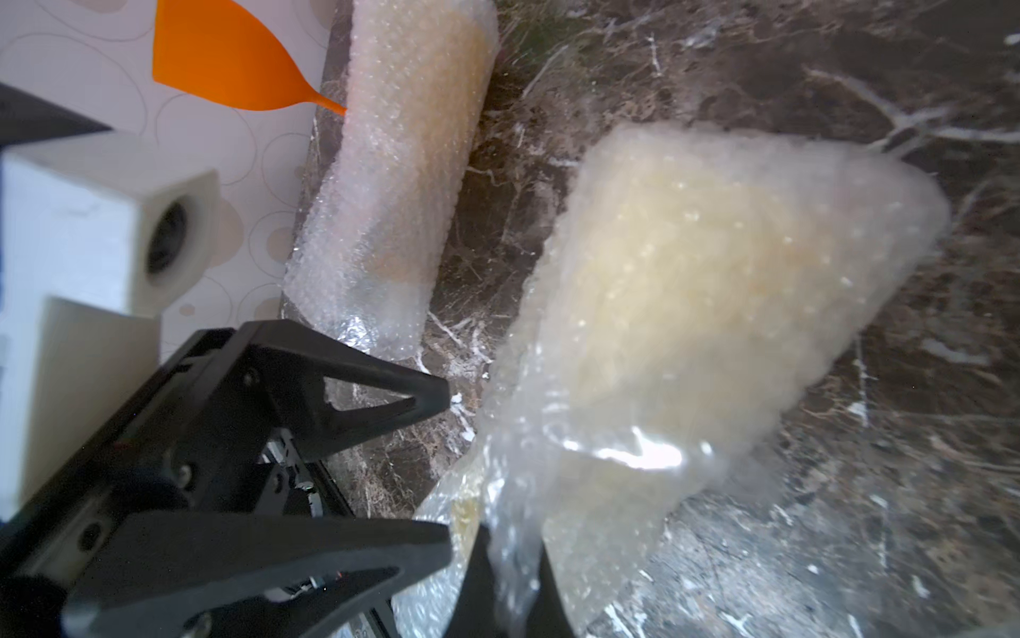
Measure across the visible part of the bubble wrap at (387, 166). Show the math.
Physical size ≈ 8.7 cm
Edges: (338, 154), (460, 184)
Size in the image = √((460 - 338)² + (184 - 154)²) = 126 px
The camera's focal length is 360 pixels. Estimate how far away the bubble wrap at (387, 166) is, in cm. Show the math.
Distance from the camera = focal length · physical size / size in the image = 360 · 8.7 / 126 = 24.9 cm
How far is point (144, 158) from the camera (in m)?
0.080
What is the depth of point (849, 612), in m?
0.139
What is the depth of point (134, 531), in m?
0.082
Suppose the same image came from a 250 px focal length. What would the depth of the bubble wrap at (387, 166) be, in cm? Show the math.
Distance from the camera = focal length · physical size / size in the image = 250 · 8.7 / 126 = 17.3 cm
